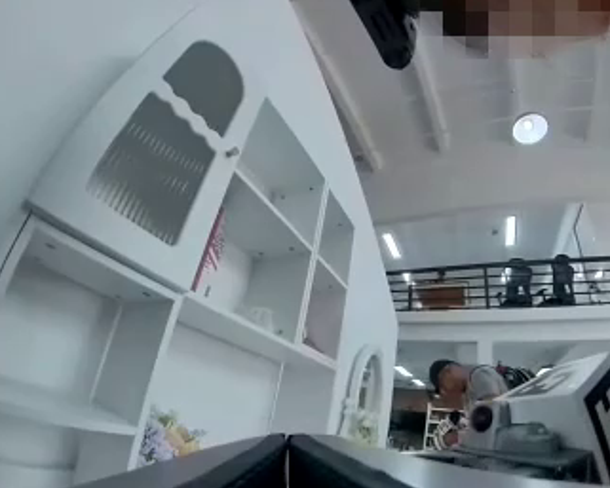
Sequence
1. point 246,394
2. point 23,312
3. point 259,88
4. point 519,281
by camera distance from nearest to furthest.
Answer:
point 23,312
point 259,88
point 246,394
point 519,281

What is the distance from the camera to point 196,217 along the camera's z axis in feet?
1.717

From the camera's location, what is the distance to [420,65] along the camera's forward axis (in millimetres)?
4572

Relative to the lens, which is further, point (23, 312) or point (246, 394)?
point (246, 394)

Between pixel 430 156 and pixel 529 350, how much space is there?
4329mm

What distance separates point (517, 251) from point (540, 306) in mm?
2282

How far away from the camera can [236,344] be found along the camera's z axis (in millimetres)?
856

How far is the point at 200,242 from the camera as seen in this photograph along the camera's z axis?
0.520 metres

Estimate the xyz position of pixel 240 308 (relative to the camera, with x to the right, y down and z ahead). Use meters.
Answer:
(-0.189, 0.187, 0.809)

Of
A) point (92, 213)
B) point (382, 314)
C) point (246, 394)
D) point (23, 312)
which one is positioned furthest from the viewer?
point (382, 314)

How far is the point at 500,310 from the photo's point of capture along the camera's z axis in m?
3.819

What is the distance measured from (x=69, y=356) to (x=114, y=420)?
0.227 m

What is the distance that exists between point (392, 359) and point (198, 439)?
2.259 meters

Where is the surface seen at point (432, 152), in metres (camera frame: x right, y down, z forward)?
(2.735, -2.021, 6.027)

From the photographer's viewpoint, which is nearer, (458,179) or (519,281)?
(519,281)

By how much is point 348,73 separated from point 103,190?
5.584 meters

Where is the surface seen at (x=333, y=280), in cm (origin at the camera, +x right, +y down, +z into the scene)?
(10.7, 13.2, 105.7)

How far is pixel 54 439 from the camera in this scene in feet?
1.217

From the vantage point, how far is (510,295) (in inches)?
165.24

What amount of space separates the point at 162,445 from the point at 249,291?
579mm

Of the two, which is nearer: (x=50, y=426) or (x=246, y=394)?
(x=50, y=426)

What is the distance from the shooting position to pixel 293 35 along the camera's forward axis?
5.586 ft

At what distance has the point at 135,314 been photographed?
515mm
